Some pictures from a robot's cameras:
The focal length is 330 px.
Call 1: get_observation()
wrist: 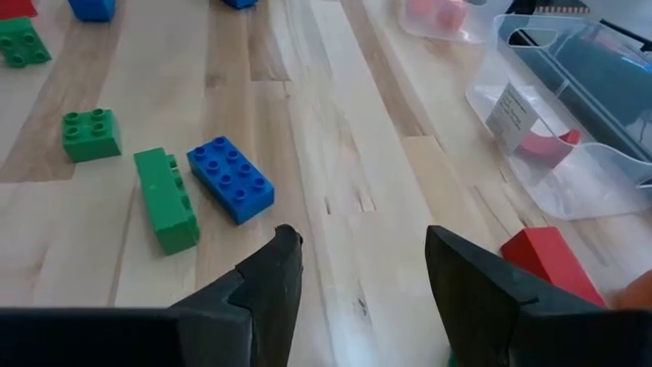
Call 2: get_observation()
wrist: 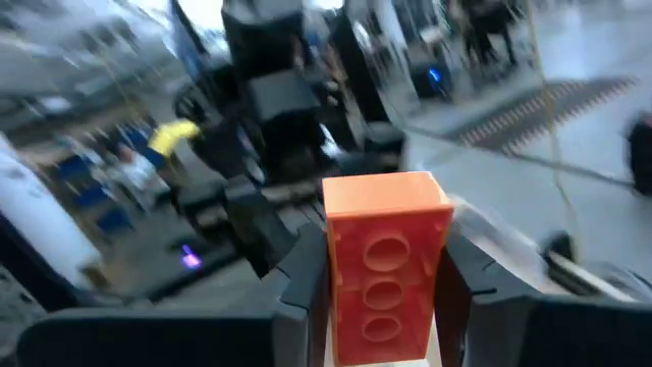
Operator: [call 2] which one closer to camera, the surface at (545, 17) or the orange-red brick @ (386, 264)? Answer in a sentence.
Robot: Depth-wise, of the surface at (545, 17) and the orange-red brick @ (386, 264), the nearer is the orange-red brick @ (386, 264).
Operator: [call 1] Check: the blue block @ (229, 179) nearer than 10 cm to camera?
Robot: No.
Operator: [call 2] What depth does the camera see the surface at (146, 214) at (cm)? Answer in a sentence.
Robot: The surface at (146, 214) lies at roughly 496.4 cm from the camera.
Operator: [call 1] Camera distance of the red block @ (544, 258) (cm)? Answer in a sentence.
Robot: The picture puts the red block @ (544, 258) at a depth of 21.8 cm.
